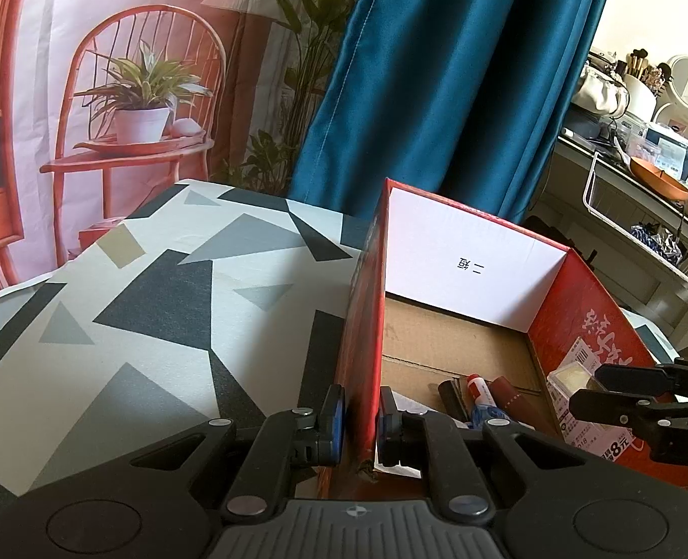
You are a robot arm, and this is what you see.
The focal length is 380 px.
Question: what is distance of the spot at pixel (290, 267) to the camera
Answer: Approximately 43.1 cm

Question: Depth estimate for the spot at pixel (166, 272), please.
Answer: Approximately 36.4 cm

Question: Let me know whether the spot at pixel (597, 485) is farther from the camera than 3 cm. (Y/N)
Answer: Y

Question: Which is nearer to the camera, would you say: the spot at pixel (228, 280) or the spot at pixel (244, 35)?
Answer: The spot at pixel (228, 280)

